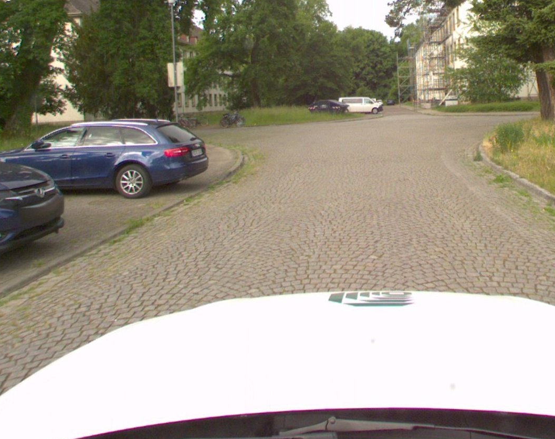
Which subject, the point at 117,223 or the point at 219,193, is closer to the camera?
the point at 117,223

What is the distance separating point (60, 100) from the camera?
183 feet

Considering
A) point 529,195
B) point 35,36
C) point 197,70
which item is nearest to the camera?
point 529,195

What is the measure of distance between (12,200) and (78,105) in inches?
1673

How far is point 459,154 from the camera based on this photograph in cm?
1337

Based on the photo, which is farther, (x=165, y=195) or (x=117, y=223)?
(x=165, y=195)

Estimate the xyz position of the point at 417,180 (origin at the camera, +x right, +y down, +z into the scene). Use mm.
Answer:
(2752, -717, 9749)

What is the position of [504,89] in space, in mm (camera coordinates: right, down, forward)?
(22661, -12257, 46757)

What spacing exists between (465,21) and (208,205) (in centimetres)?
4686

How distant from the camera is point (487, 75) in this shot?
46.7 metres

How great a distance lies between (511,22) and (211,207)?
37.3ft

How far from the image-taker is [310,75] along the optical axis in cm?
7147

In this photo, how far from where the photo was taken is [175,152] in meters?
9.93

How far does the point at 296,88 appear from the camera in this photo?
74114 mm

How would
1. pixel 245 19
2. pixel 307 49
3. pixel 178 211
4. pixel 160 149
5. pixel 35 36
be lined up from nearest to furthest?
pixel 178 211 → pixel 160 149 → pixel 35 36 → pixel 245 19 → pixel 307 49

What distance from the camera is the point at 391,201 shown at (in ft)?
24.9

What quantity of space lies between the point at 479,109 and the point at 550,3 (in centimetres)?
2735

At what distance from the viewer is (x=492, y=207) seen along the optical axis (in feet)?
22.8

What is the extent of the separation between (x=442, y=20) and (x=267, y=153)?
5459 cm

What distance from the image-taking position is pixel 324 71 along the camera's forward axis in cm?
7177

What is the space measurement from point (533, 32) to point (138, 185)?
12167 mm

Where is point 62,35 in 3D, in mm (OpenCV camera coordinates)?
(-9238, -7930, 22851)

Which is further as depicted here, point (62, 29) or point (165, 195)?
point (62, 29)
